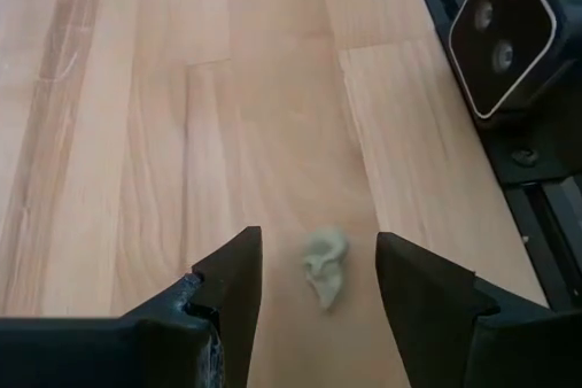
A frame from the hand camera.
What's nearer the fingertips, the black frame rail at pixel (566, 204) or the pale tan skull-like trinket at pixel (326, 265)?

The pale tan skull-like trinket

